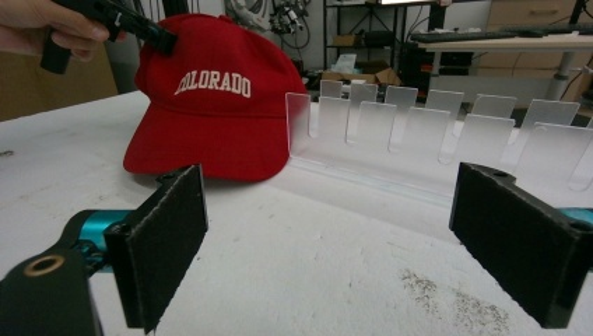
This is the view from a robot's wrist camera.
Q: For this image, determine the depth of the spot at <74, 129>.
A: 42.9 cm
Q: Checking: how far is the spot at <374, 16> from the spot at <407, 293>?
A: 359.7 cm
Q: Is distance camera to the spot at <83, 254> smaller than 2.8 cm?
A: no
